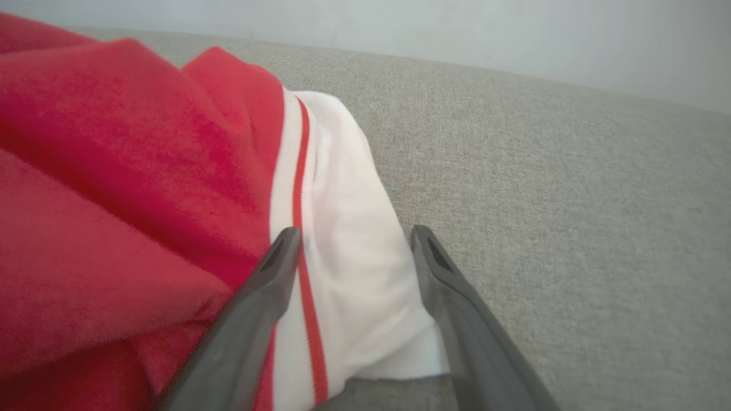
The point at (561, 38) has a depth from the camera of 29 cm.
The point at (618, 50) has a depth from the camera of 29 cm.
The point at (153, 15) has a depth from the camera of 33 cm.
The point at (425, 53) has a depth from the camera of 33 cm.
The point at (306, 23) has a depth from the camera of 32 cm.
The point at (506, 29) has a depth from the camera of 29 cm.
